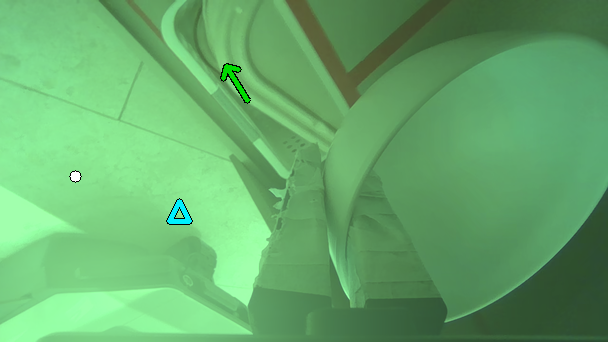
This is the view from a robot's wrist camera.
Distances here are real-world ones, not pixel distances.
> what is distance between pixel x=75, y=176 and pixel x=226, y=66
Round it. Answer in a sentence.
The straight-line distance between pixel x=75, y=176 and pixel x=226, y=66 is 50 centimeters.
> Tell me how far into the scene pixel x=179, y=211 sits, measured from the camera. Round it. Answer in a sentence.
Relative to the camera, pixel x=179, y=211 sits at a depth of 69 centimeters.
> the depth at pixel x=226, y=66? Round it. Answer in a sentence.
Relative to the camera, pixel x=226, y=66 sits at a depth of 24 centimeters.
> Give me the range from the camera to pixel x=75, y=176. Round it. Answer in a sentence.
From the viewpoint of this photo, pixel x=75, y=176 is 58 centimeters away.
